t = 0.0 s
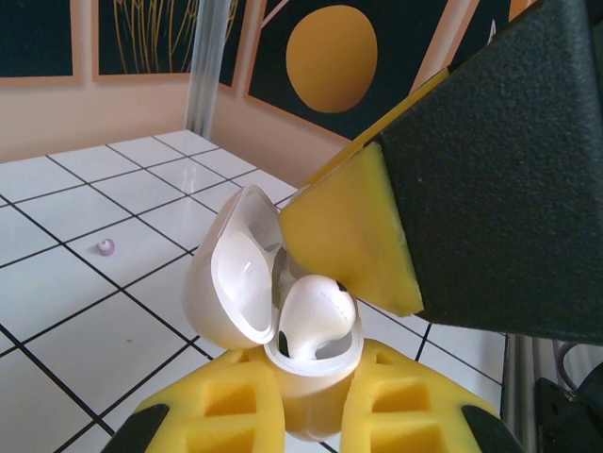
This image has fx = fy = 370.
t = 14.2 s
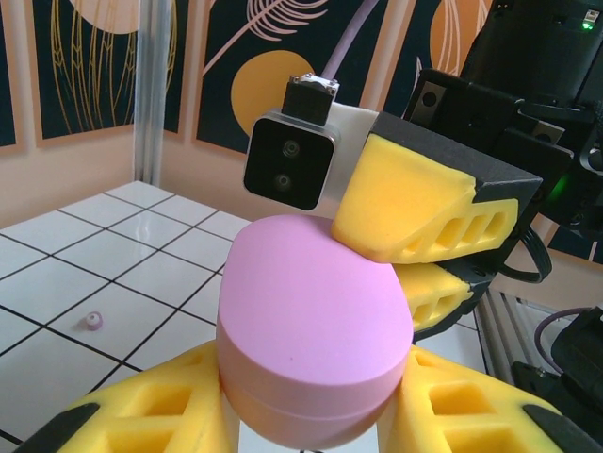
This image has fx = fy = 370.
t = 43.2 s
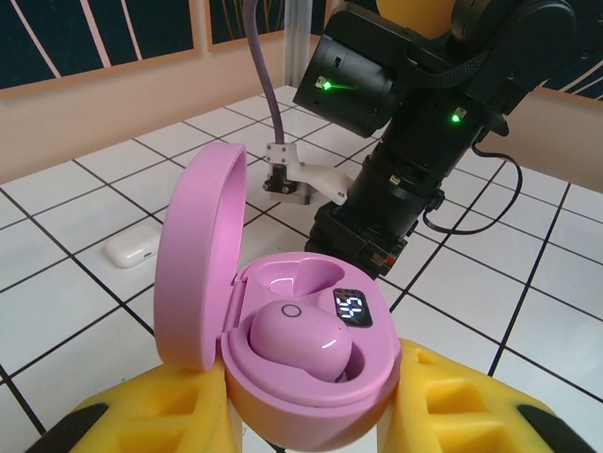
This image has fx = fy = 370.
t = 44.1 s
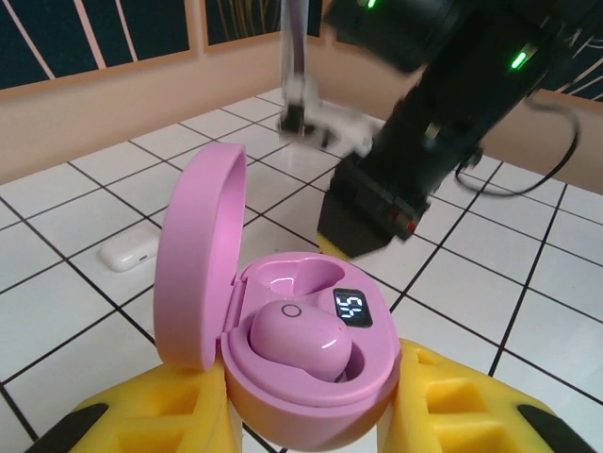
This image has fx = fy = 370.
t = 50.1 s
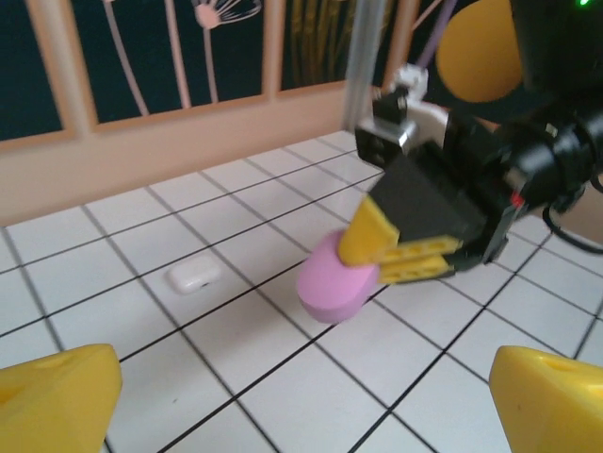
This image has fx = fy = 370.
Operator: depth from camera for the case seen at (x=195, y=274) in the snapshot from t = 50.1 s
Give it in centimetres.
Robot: 43.3 cm.
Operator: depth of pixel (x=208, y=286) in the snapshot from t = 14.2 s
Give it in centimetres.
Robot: 52.4 cm.
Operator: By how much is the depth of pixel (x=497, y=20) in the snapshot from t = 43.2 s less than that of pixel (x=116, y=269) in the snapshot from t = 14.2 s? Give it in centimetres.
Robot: 31.6 cm.
